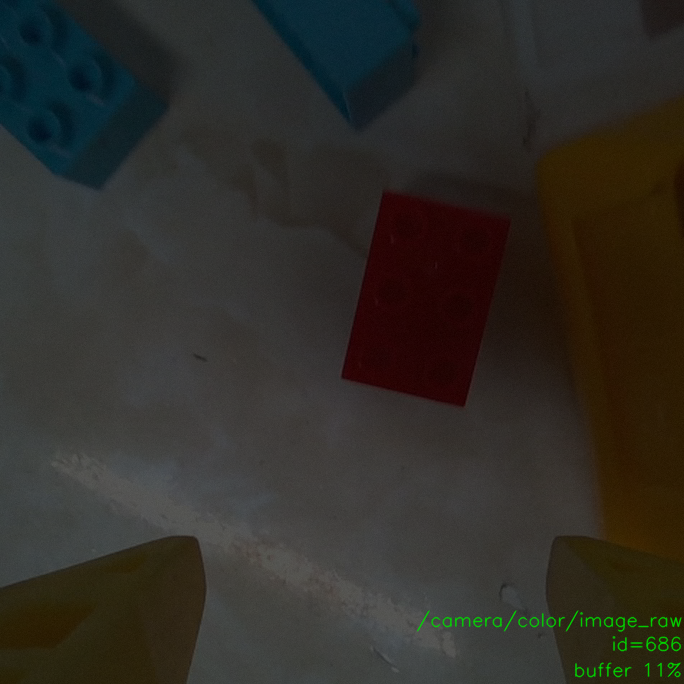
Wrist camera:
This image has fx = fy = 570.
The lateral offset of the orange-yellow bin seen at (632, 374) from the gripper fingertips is 5 cm to the right.
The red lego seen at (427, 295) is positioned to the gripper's right.
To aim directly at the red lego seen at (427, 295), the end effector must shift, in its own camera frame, up.
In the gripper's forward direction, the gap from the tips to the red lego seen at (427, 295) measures 6 cm.
